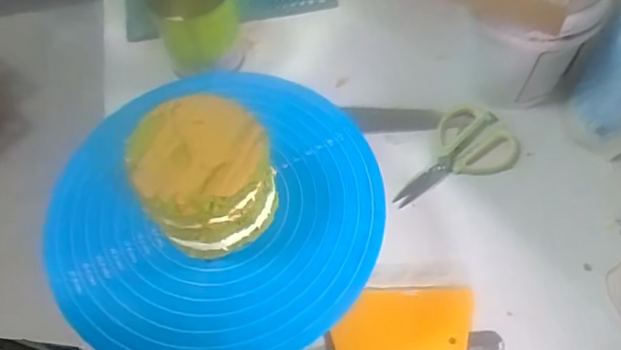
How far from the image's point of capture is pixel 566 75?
0.669m

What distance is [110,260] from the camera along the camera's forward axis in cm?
46.8

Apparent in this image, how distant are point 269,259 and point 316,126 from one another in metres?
0.140

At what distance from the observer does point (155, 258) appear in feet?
1.526

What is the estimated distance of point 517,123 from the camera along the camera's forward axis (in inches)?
26.86

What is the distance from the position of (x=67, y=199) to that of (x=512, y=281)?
44.5 cm

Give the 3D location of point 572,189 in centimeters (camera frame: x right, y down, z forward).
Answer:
(30.6, 1.7, 62.3)

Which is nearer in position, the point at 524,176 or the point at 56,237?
the point at 56,237

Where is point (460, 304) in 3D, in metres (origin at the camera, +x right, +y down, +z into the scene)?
(0.153, 0.132, 0.548)

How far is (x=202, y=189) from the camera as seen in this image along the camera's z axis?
393mm

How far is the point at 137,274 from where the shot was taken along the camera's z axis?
46.0 centimetres

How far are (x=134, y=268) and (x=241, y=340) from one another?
0.111 metres

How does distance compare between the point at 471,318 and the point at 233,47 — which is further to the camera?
the point at 233,47

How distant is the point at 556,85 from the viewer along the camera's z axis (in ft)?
2.242

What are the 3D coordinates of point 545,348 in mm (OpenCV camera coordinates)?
(234, 173, 531)

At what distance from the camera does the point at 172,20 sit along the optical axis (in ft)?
2.337

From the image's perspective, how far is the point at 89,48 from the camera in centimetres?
163.9

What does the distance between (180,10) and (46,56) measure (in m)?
1.118

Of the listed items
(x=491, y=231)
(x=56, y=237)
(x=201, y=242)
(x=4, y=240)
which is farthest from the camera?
(x=4, y=240)

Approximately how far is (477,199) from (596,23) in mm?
227

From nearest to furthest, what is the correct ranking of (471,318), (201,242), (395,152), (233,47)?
(201,242)
(471,318)
(395,152)
(233,47)

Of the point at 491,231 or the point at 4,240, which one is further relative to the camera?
the point at 4,240

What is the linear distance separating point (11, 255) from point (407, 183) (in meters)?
1.237
